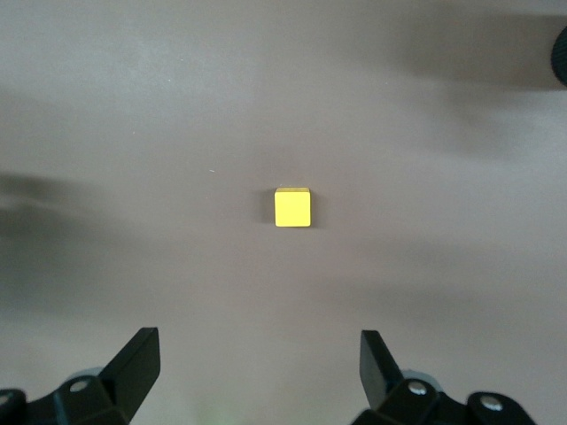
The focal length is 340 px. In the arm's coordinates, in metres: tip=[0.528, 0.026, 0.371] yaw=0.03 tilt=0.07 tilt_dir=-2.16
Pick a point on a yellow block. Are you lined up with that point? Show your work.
Yellow block: pixel (292, 199)
Where the gripper would land: (285, 215)
Error right in the image: about 0.010 m
Error up in the image: about 0.022 m
Image right, in the arm's axes = (cos(yaw), sin(yaw)) = (cos(0.03), sin(0.03)) = (1.000, 0.030)
Image up, in the arm's axes = (-sin(yaw), cos(yaw)) = (-0.030, 1.000)
Move = error right * image right + error up * image up = 0.010 * (1.000, 0.030) + 0.022 * (-0.030, 1.000) = (0.009, 0.022) m
Target = tip + move = (0.528, 0.026) + (0.009, 0.022) = (0.537, 0.048) m
Length of the move = sqrt(0.009^2 + 0.022^2) = 0.024 m
Lined up (within 0.02 m)? 0.024 >= 0.02, so no
